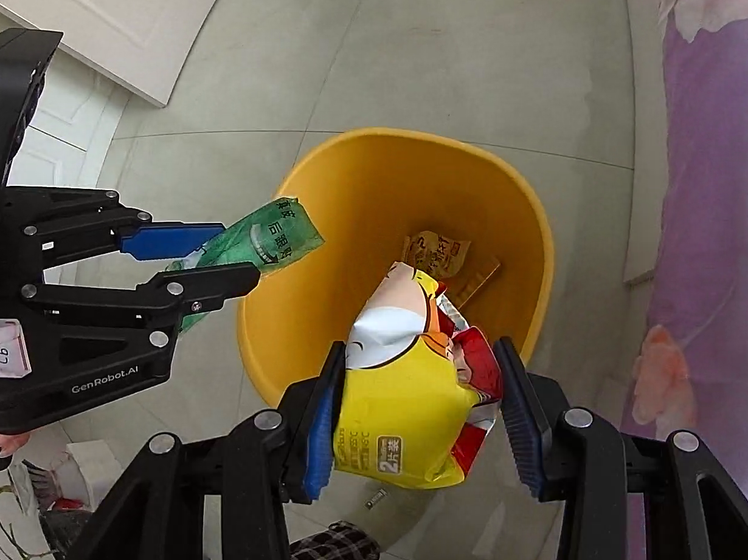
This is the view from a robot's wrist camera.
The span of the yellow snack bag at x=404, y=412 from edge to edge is 3.5 cm.
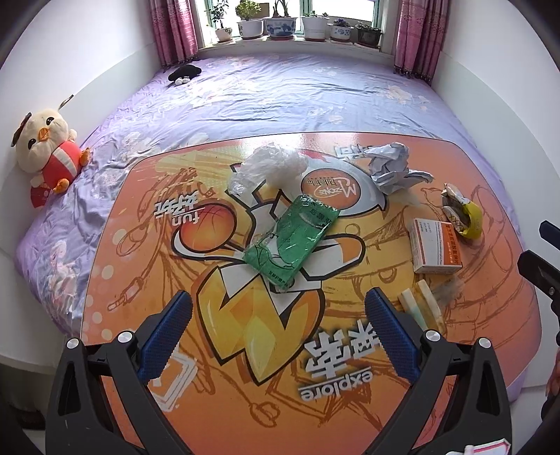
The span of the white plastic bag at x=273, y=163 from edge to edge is 3.8 cm.
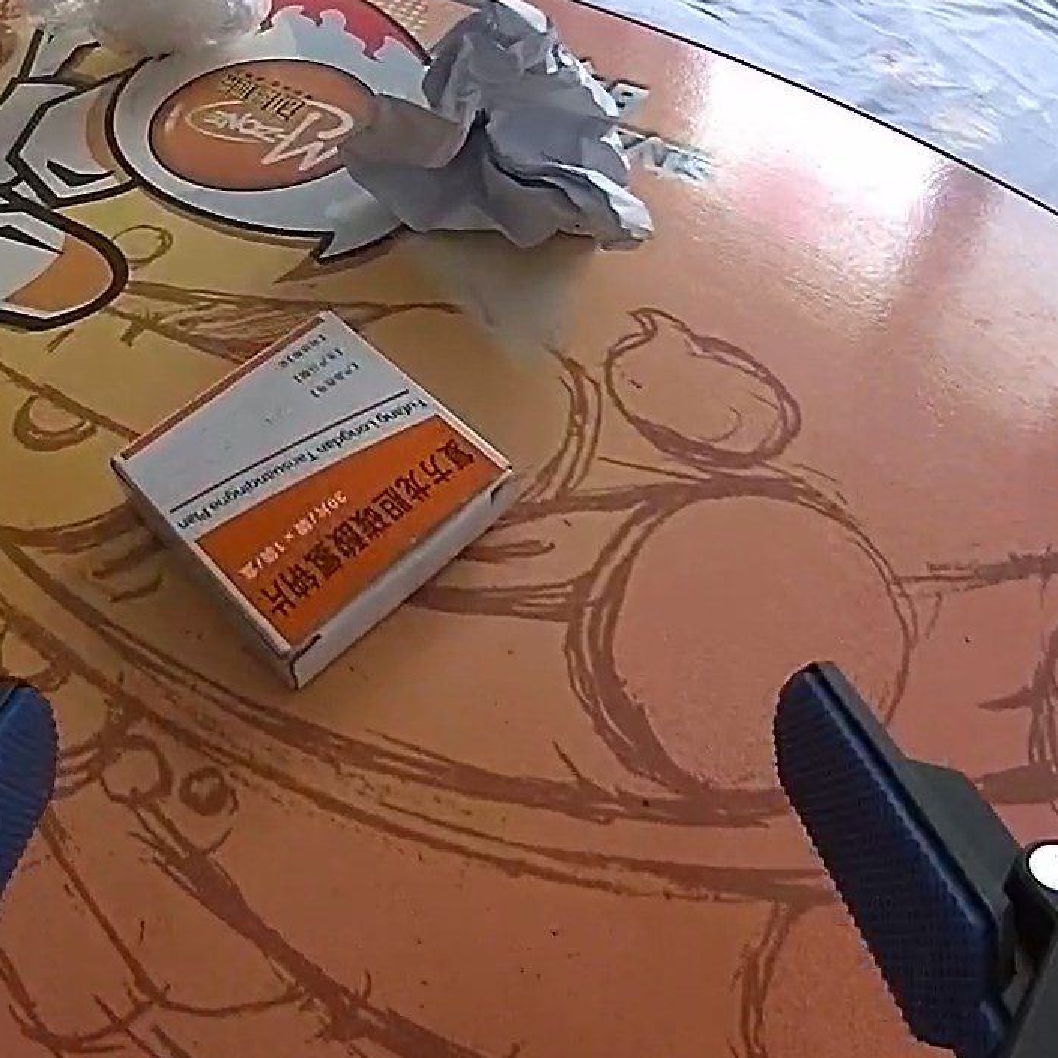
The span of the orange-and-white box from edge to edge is 5.0 cm.
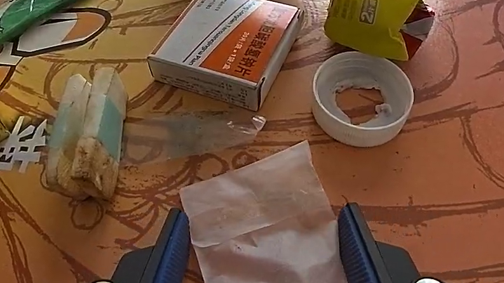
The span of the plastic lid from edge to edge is 4.0 cm.
